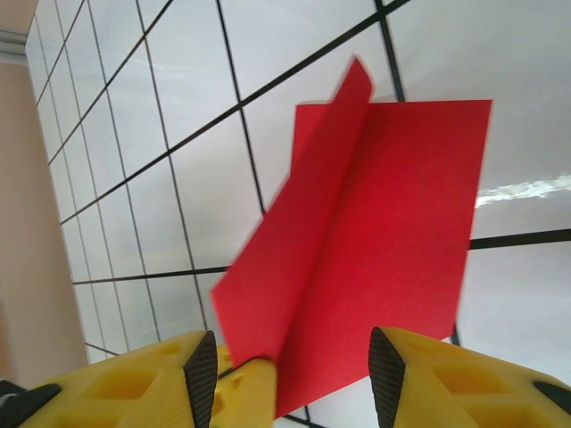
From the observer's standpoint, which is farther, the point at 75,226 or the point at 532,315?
the point at 75,226

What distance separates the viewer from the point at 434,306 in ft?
0.482

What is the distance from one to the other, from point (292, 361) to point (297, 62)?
6.34 inches

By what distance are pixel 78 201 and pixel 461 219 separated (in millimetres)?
501

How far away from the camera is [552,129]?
112 millimetres

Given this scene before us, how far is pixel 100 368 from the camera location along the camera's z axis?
6.9 centimetres

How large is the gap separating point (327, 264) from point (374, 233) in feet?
0.100

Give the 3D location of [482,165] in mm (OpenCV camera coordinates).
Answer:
(72, -19, 127)

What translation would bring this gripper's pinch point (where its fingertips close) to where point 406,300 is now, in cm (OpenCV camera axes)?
(5.2, 0.2, 6.2)

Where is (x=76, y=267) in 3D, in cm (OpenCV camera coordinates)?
(-32.8, 7.7, 54.9)

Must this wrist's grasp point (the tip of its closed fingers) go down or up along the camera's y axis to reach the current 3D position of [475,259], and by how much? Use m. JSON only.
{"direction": "up", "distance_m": 0.019}

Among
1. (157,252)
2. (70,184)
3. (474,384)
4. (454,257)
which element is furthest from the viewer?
(70,184)

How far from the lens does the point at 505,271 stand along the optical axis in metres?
0.127

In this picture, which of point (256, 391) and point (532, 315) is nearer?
point (532, 315)

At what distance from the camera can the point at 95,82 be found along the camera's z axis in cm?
38.2

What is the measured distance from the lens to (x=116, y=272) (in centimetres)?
41.9

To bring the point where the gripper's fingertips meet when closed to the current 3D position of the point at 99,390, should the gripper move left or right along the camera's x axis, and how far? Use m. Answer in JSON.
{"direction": "left", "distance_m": 0.036}

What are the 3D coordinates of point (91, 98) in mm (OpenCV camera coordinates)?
(-220, -135, 396)

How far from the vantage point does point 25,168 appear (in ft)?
1.947

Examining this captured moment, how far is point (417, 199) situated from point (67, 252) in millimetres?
604

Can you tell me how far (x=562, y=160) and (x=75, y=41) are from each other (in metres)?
0.483

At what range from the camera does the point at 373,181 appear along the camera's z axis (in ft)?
0.518

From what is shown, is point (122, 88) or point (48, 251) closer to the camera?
point (122, 88)

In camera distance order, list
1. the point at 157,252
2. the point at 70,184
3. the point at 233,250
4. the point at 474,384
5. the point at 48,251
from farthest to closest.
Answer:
the point at 48,251, the point at 70,184, the point at 157,252, the point at 233,250, the point at 474,384

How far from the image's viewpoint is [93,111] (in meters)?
0.398

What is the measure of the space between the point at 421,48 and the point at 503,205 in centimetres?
6.7

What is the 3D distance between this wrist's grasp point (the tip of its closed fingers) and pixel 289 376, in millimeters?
119
